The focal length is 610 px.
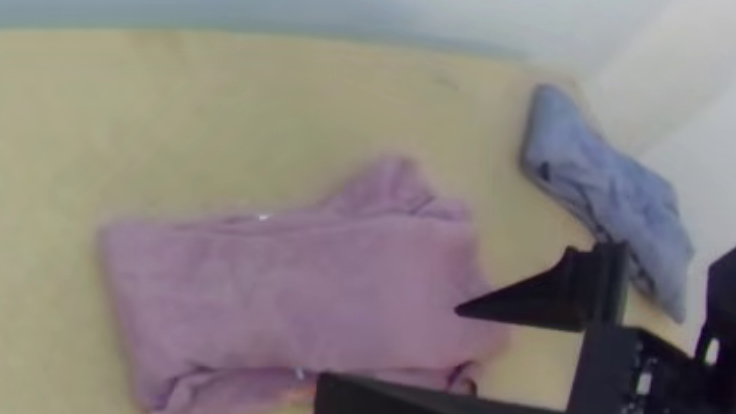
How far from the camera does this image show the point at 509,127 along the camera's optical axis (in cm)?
67.9

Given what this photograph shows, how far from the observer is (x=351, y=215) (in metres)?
0.435

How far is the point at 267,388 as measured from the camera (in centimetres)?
36.1

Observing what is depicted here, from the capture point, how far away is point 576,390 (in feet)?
0.790

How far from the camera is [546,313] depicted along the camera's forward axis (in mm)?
337

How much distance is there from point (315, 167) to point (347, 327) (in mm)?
154

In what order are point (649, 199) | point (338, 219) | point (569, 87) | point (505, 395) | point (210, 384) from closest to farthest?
point (210, 384) < point (338, 219) < point (505, 395) < point (649, 199) < point (569, 87)

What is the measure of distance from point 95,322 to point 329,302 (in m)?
0.145

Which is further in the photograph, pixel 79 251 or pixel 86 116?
pixel 86 116

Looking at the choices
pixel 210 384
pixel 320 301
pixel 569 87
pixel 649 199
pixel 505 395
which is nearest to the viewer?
pixel 210 384

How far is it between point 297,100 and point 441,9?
278mm

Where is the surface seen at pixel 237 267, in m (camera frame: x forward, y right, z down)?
(0.369, -0.080, 0.037)

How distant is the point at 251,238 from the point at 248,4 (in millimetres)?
262

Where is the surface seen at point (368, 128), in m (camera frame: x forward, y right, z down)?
(0.544, 0.002, -0.068)

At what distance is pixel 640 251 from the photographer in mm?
665

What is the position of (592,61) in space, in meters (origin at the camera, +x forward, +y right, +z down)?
(1.059, 0.432, -0.256)

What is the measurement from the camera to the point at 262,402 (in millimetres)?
361

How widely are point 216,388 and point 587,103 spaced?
688 millimetres

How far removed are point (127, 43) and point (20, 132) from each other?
0.124 m

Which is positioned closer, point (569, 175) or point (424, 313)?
point (424, 313)

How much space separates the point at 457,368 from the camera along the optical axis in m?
0.433

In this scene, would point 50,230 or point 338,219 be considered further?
point 338,219

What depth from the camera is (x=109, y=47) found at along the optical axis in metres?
0.434
